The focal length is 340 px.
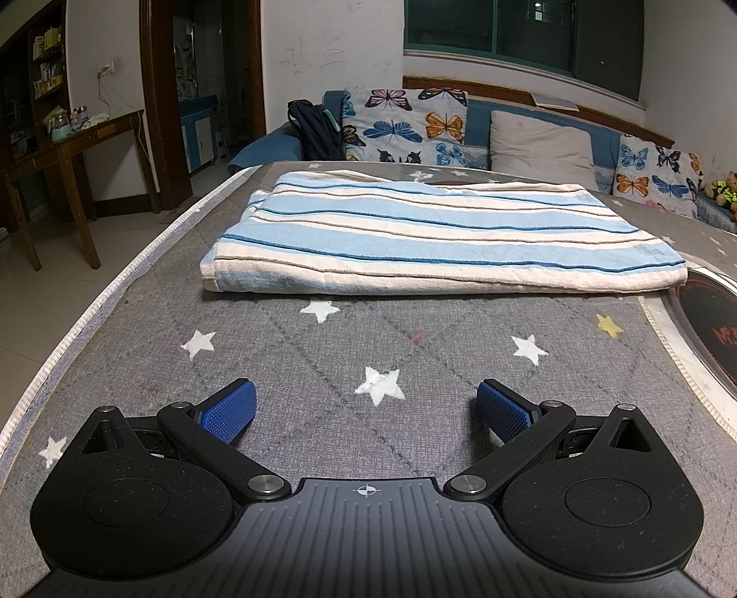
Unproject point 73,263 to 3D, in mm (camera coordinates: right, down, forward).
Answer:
(-1889, -248, 1591)

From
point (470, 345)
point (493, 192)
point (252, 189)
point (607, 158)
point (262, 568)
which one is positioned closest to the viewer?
point (262, 568)

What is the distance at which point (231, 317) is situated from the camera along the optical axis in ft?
0.669

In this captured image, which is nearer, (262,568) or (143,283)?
(262,568)

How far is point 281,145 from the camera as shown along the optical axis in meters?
1.157

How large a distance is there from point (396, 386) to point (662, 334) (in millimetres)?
210

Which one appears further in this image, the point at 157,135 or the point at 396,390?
the point at 157,135

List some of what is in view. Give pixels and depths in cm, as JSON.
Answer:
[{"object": "grey star-patterned table", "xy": [349, 349], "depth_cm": 18.3}]

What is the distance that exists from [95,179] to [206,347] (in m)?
2.863

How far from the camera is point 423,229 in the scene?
0.259m

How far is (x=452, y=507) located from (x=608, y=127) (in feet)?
8.104

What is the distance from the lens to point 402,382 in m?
0.165

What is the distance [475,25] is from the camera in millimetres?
1846

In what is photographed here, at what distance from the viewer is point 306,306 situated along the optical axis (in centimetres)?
21.2

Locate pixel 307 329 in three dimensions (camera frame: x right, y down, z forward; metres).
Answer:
(-0.035, 0.015, 0.196)

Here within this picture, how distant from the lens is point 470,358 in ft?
0.581

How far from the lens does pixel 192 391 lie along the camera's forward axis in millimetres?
157

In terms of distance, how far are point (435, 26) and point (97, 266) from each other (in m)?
2.757
